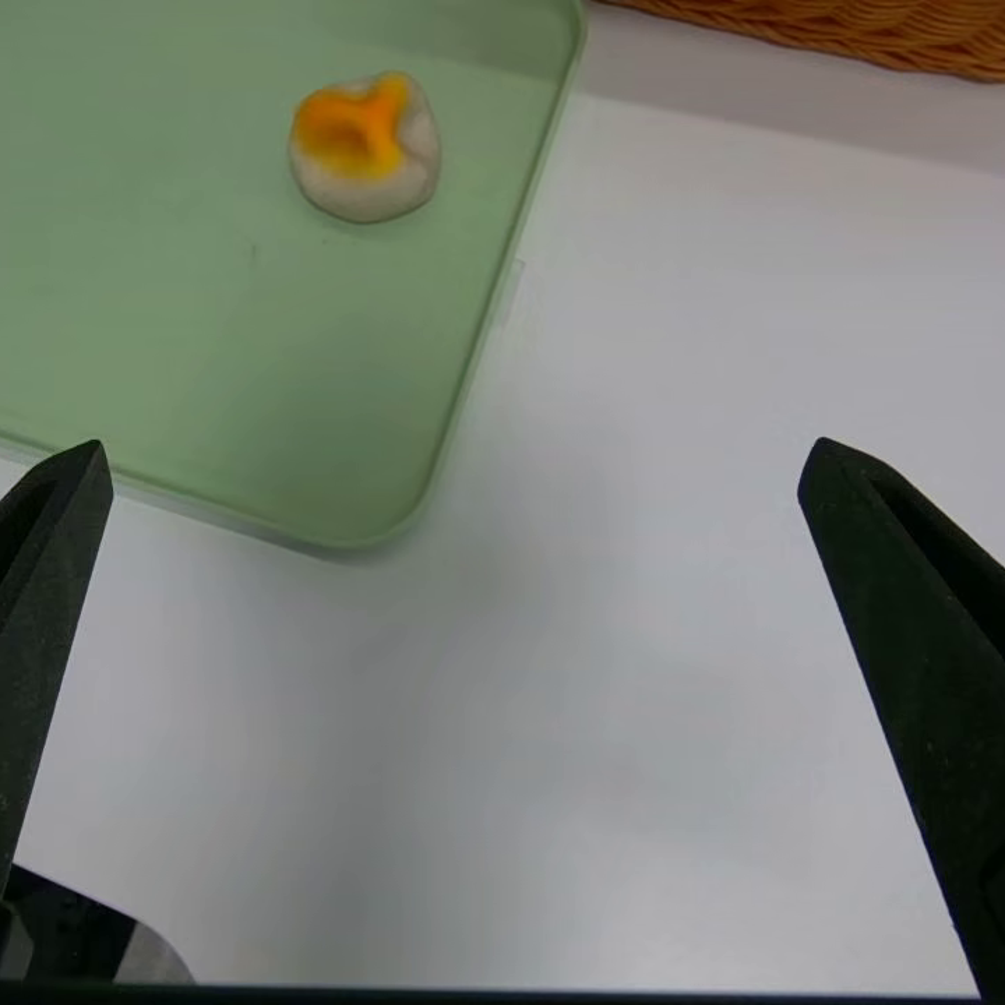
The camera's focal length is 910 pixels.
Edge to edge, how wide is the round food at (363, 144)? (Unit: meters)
Roughly 0.059 m.
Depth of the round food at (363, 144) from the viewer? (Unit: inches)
Roughly 13.5 in.
